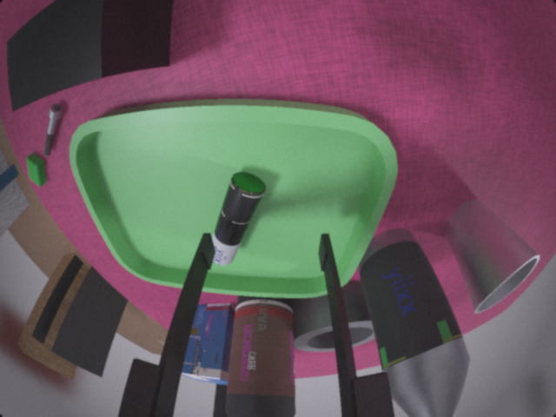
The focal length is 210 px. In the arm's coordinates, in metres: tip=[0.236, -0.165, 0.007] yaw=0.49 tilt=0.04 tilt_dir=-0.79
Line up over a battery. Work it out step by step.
Battery: at (236, 215)
Where the gripper would land: (267, 211)
Error right in the picture ≈ -0.016 m
Error up in the picture ≈ 0.014 m
Picture right, in the arm's axes = (cos(yaw), sin(yaw)) = (cos(0.49), sin(0.49)) = (0.882, 0.471)
Picture up, in the arm's axes = (-sin(yaw), cos(yaw)) = (-0.471, 0.882)
Move = error right · picture right + error up · picture up = -0.016 · (0.882, 0.471) + 0.014 · (-0.471, 0.882) = (-0.021, 0.005) m
Target = tip + move = (0.236, -0.165) + (-0.021, 0.005) = (0.215, -0.160) m
Length of the move = √((-0.021)² + 0.005²) = 0.022 m
Lined up to begin with (within 0.02 m)? 0.022 ≥ 0.02, so no
